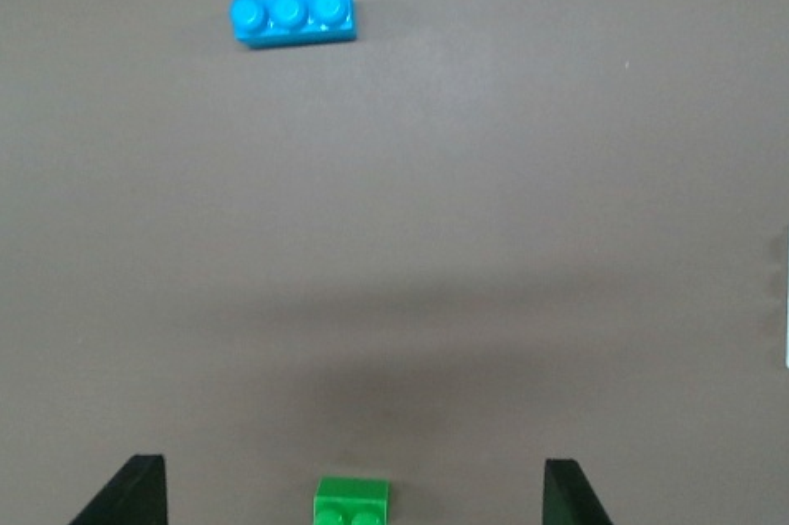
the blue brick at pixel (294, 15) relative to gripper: Left by 7.0 centimeters, up by 19.7 centimeters, forward by 34.5 centimeters.
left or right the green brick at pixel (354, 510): Left.
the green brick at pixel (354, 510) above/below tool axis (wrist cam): Down by 20.8 centimeters.
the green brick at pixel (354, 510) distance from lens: 54.0 centimeters.
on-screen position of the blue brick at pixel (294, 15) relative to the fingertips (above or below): Above.
